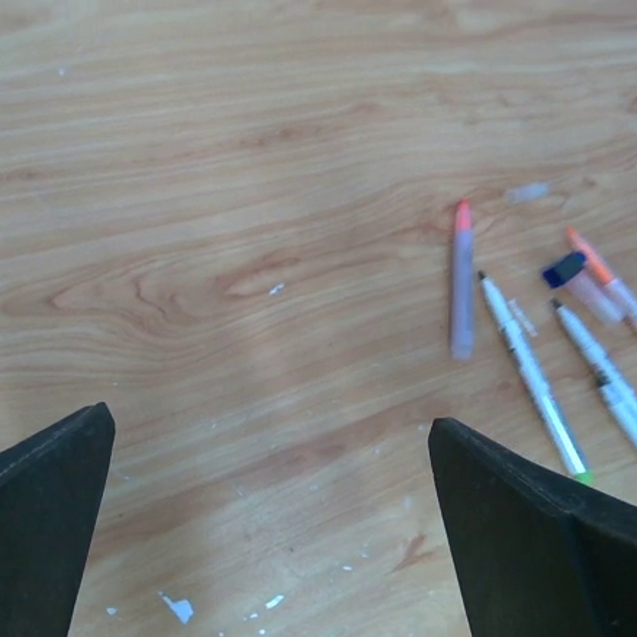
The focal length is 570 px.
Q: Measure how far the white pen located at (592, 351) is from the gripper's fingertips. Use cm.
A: 27.5 cm
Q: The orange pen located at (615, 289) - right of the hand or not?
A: Yes
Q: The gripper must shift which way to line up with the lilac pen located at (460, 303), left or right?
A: Right
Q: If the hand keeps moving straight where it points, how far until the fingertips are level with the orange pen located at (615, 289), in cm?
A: 18.7 cm
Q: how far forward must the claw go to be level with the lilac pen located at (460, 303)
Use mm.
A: 148 mm
